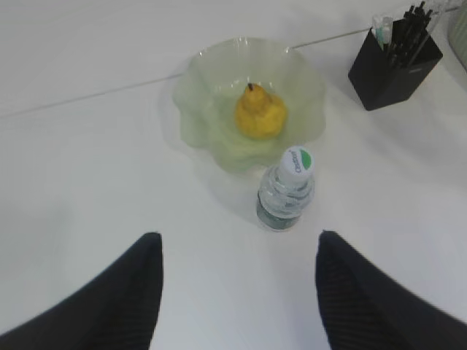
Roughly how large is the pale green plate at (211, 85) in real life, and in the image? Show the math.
Real span: about 20.7 cm
Edges: (181, 116), (324, 87)
Apparent span = sqrt((324 - 181)^2 + (116 - 87)^2) = 146 px
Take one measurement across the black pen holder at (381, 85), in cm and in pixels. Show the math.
Real span: about 10.4 cm
Edges: (363, 44), (416, 87)
Apparent span = sqrt((416 - 363)^2 + (87 - 44)^2) = 68 px
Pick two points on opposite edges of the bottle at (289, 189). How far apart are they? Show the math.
Real span: about 5.8 cm
Edges: (265, 173), (309, 202)
Apparent span = sqrt((309 - 265)^2 + (202 - 173)^2) = 53 px
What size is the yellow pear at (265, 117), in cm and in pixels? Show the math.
Real span: about 7.3 cm
Edges: (238, 101), (282, 128)
Apparent span = sqrt((282 - 238)^2 + (128 - 101)^2) = 52 px
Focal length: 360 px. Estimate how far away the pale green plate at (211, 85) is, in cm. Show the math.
Distance = focal length * real span / apparent span = 360 * 20.7 / 146 = 51.0 cm
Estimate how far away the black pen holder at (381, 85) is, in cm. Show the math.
Distance = focal length * real span / apparent span = 360 * 10.4 / 68 = 55.1 cm
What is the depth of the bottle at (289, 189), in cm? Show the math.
Distance = focal length * real span / apparent span = 360 * 5.8 / 53 = 39.4 cm
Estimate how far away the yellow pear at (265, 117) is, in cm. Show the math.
Distance = focal length * real span / apparent span = 360 * 7.3 / 52 = 50.5 cm
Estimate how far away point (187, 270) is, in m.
0.47
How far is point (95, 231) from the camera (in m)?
0.49
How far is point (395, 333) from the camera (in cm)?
6.7
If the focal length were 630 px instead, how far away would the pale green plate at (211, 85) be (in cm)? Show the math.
Distance = focal length * real span / apparent span = 630 * 20.7 / 146 = 89.3 cm
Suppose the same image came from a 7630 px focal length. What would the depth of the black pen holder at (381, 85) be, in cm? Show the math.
Distance = focal length * real span / apparent span = 7630 * 10.4 / 68 = 1166.9 cm
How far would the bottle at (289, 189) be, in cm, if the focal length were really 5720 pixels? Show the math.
Distance = focal length * real span / apparent span = 5720 * 5.8 / 53 = 626.0 cm
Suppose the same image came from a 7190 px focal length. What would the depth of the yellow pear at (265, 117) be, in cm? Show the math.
Distance = focal length * real span / apparent span = 7190 * 7.3 / 52 = 1009.4 cm
